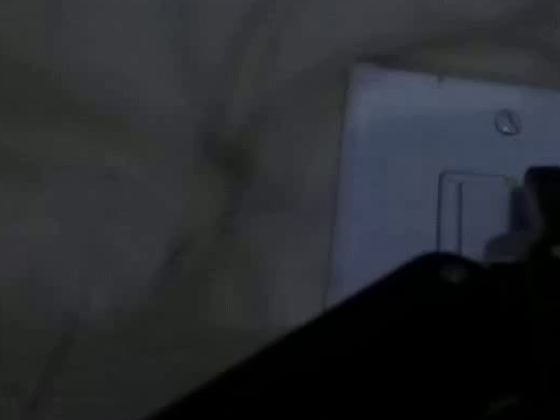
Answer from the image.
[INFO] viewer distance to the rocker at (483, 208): 0.187 metres
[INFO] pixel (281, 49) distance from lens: 0.200 metres
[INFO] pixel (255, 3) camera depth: 0.203 metres
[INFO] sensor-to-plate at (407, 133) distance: 0.193 metres
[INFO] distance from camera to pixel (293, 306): 0.181 metres
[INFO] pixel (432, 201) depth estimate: 0.187 metres
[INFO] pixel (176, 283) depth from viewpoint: 0.182 metres
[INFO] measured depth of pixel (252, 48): 0.200 metres
